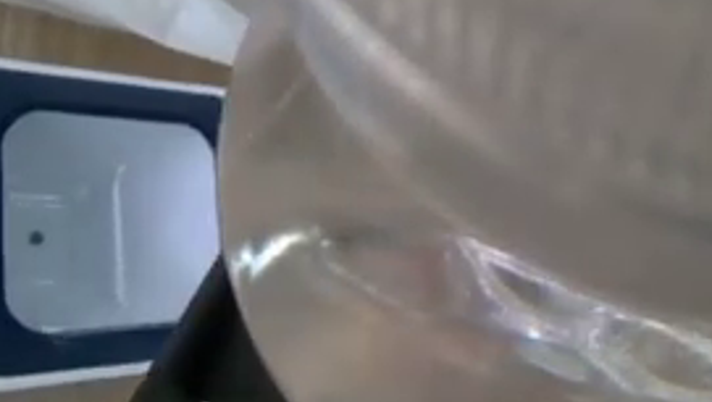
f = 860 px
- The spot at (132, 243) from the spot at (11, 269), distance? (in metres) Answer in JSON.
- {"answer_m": 0.037}
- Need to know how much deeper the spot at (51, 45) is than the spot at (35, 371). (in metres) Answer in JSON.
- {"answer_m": 0.079}
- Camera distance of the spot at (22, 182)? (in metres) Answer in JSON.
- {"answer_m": 0.256}
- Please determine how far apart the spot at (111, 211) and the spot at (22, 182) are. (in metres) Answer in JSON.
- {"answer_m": 0.028}
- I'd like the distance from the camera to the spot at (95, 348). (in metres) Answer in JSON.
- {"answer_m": 0.260}
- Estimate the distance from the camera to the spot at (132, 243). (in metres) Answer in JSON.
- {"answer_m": 0.276}
